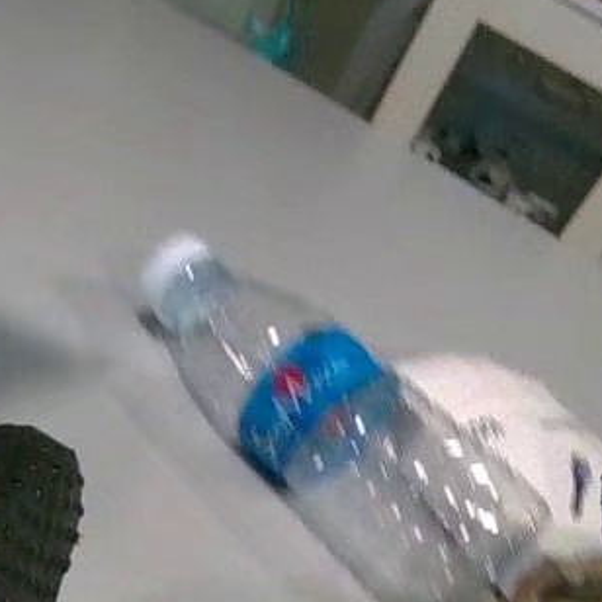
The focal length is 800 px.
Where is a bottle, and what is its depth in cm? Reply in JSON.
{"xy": [429, 516], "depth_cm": 22.6}
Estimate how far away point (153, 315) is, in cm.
28.8
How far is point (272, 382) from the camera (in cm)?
22.7
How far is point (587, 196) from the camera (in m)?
0.996
